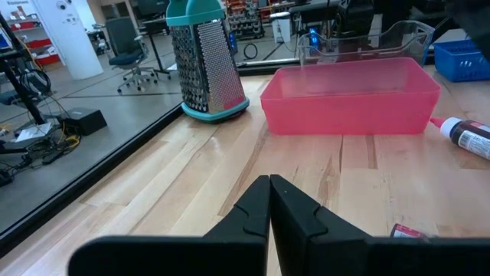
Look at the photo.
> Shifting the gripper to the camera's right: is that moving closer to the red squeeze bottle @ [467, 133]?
yes
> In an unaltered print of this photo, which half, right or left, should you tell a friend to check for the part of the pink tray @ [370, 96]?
right
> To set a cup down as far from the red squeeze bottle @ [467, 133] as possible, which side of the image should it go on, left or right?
left
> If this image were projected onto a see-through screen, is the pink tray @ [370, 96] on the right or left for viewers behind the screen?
left
